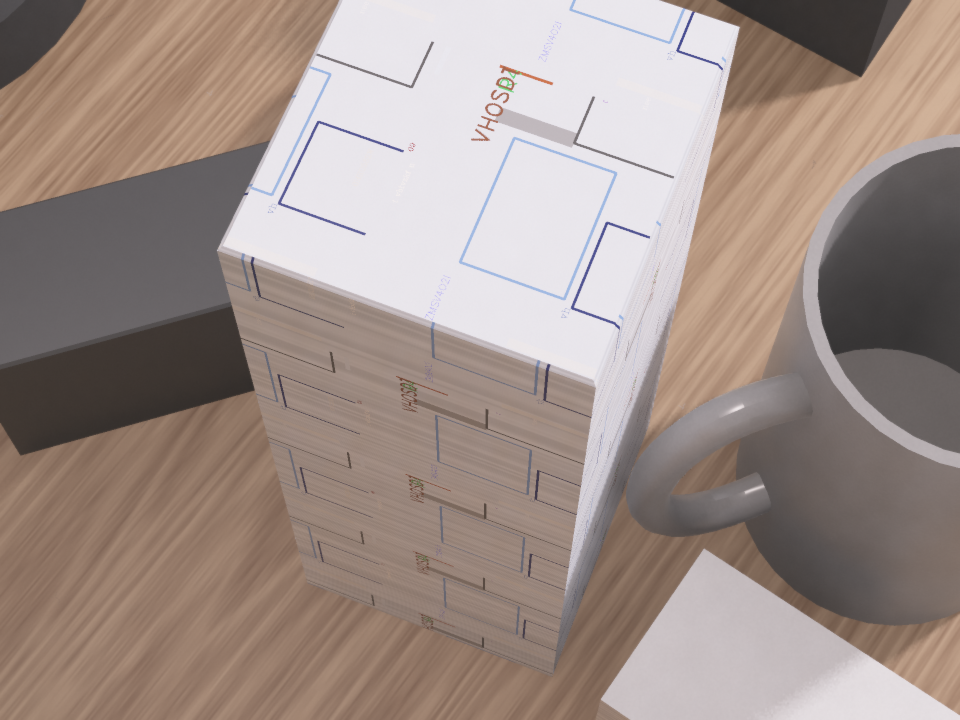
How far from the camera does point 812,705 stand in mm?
444

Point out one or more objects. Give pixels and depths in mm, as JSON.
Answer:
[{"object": "mug", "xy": [836, 455], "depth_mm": 423}]

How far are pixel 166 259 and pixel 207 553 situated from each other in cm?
7.8

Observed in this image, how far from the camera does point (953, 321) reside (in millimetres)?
499

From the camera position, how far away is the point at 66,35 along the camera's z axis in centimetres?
56.3

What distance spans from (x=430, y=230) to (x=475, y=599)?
150 mm

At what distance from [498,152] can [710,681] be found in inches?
6.41

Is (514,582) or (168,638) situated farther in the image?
(168,638)

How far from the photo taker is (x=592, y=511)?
418 millimetres

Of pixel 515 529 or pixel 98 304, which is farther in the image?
pixel 98 304

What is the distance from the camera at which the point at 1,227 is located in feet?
1.572

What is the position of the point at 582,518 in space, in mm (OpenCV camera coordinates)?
(20, 31, 395)

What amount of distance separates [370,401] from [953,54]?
0.267 m

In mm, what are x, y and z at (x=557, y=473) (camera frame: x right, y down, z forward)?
(14, 20, 359)

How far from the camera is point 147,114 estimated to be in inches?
21.81

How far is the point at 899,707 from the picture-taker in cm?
44.4

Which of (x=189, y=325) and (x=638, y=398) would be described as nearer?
(x=638, y=398)

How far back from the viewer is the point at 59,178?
1.792 feet
